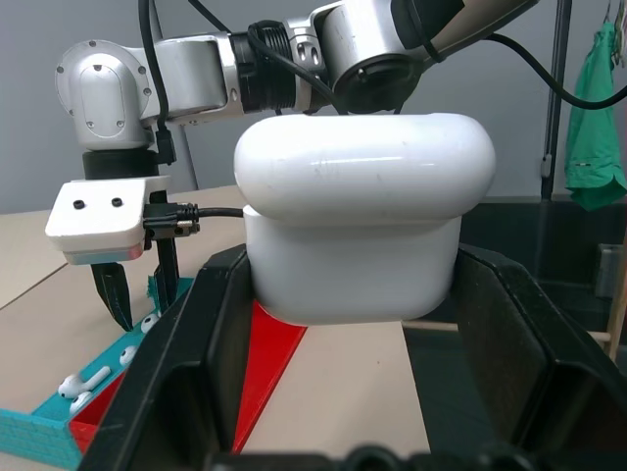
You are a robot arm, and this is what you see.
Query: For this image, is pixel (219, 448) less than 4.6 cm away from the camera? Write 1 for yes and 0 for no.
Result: 0
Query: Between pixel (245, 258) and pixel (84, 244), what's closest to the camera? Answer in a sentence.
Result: Between pixel (245, 258) and pixel (84, 244), the one closer to the camera is pixel (245, 258).
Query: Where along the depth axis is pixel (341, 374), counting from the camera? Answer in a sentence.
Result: The camera is separated from pixel (341, 374) by 23.1 cm.
